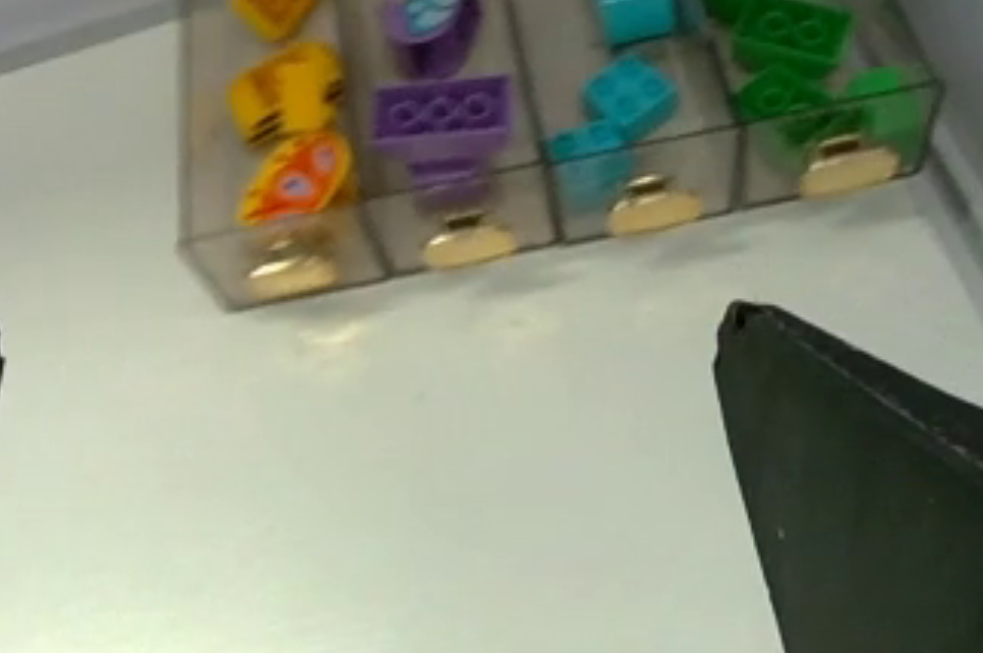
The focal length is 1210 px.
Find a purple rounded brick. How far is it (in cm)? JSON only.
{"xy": [431, 10], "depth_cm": 59.1}
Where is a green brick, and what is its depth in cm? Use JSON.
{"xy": [798, 35], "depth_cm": 55.0}
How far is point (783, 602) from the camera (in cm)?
12.6
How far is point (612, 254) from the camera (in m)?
0.533
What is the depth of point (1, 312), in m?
0.592
